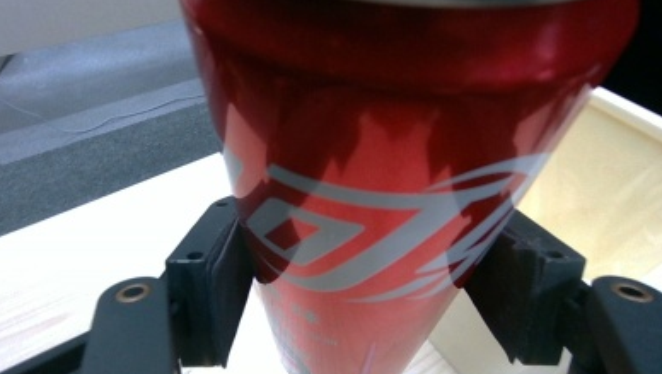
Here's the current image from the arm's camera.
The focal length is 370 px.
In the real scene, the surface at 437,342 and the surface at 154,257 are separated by 245 millimeters, point to point.
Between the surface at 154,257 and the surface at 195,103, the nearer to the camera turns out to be the surface at 154,257.
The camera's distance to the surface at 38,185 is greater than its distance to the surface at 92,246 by 894 millimeters.
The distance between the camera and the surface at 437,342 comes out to 271 millimeters.
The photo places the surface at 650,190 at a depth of 242 millimeters.
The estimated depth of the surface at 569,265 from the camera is 66 millimeters.
